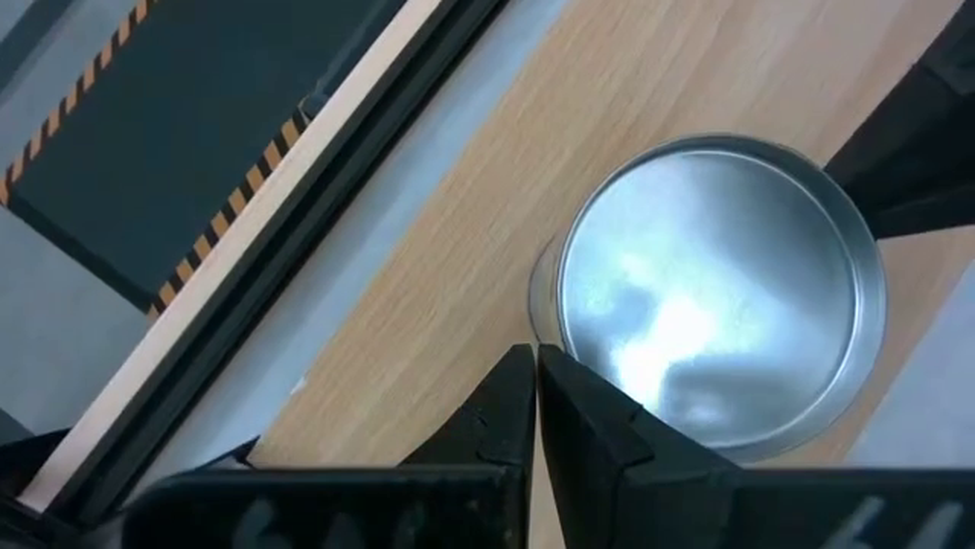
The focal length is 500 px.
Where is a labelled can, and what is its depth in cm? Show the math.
Pixel: (709, 288)
Edges: (591, 196), (867, 375)
Apparent size = √((867 − 591)² + (375 − 196)²) = 329 px
Real size ≈ 7.3 cm
Depth = focal length × real size / apparent size = 500 × 7.3 / 329 = 11.1 cm
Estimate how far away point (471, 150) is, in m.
0.200
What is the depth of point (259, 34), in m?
1.053
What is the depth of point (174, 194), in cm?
104.0
